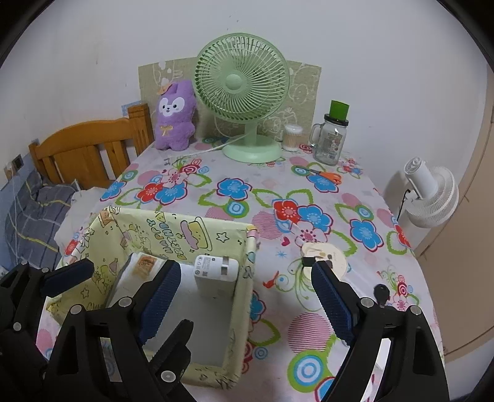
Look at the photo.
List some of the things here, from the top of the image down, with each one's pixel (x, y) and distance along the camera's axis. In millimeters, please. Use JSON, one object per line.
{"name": "green desk fan", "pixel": [241, 78], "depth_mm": 303}
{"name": "purple plush toy", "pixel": [176, 107], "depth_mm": 461}
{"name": "cotton swab container", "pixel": [292, 137], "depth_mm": 520}
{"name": "glass mason jar mug", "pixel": [327, 138], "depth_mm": 458}
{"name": "orange scissors", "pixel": [335, 178], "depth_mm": 448}
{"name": "white power adapter", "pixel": [215, 276], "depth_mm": 182}
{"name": "black round object", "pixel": [382, 293], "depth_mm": 217}

